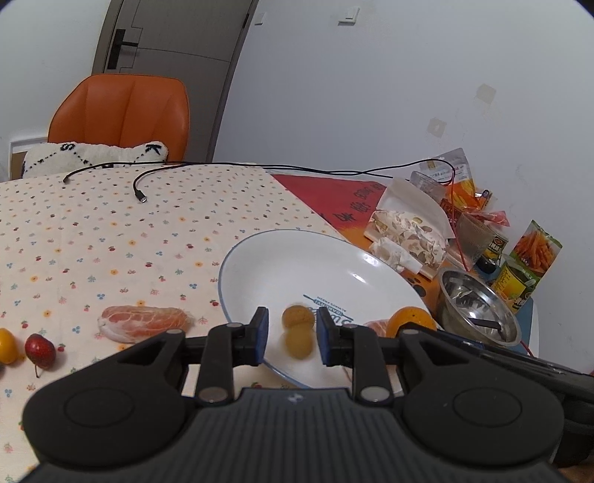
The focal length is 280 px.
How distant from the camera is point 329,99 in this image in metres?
1.008

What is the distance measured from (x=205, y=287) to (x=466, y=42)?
970 millimetres

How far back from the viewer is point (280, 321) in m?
0.237

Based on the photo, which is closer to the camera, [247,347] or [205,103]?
[247,347]

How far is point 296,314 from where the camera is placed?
8.69 inches

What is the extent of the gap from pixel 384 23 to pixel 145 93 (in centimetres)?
87.8

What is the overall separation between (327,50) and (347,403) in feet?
4.148

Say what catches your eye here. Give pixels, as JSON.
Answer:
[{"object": "strawberry", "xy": [40, 350]}, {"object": "small yellow fruit", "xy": [6, 346]}]

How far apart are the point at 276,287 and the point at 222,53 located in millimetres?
1713

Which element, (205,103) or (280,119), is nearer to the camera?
(280,119)

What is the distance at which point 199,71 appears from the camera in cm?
135.8

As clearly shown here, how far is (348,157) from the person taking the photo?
3.241 ft

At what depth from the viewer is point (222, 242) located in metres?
0.322

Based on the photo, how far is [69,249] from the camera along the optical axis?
0.218 metres

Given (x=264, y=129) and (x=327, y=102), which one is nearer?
(x=327, y=102)

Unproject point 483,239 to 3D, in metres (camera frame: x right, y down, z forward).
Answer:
(0.367, -0.017, 0.449)

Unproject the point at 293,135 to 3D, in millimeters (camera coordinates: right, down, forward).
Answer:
(-7, -513, 1184)

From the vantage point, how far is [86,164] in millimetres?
573
